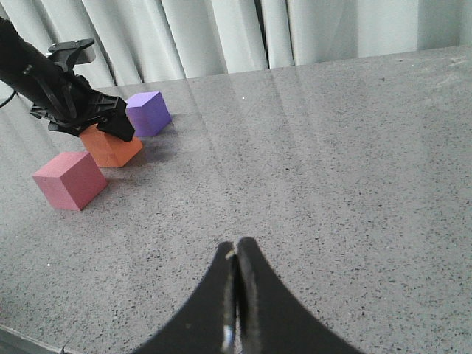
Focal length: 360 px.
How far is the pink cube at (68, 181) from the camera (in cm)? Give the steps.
True span ≈ 8.0 cm
Edge pixels: (46, 197), (96, 164)
Apparent span = sqrt((96 - 46)^2 + (197 - 164)^2) = 60 px
Distance = focal length * true span / apparent span = 360 * 8.0 / 60 = 48.0 cm
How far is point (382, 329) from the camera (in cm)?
25.9
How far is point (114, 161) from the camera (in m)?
0.566
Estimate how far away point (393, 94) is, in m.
0.538
